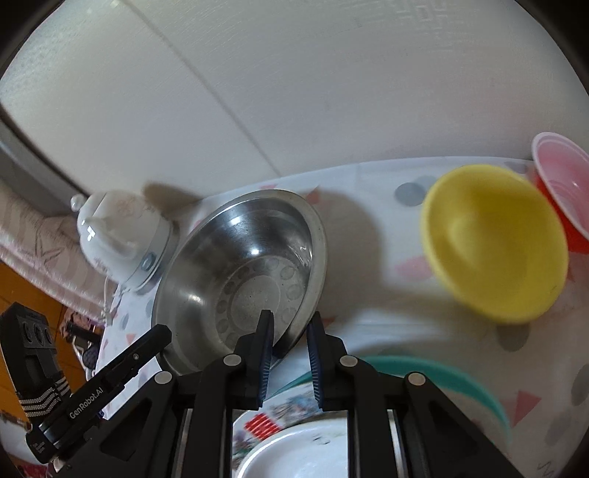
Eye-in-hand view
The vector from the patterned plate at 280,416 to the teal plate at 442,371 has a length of 10.2 cm.
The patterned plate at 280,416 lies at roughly 11.3 cm from the camera.
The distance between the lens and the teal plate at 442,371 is 10.0 cm.
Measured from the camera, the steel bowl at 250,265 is 20.6 cm away.
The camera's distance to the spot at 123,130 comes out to 23.1 cm.
